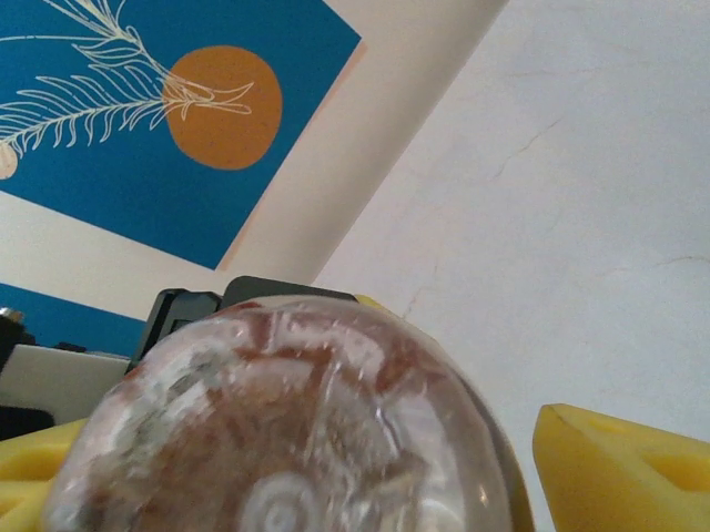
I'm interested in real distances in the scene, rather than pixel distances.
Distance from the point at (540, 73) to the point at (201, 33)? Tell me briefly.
Around 414 mm, point to point.

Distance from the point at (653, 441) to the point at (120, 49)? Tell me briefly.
Around 596 mm, point to point.

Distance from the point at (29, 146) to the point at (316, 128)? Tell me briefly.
Around 359 mm, point to point.

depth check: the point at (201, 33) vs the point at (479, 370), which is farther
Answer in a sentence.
That would be the point at (201, 33).

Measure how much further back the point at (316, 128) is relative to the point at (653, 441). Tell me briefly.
Just about 573 mm.

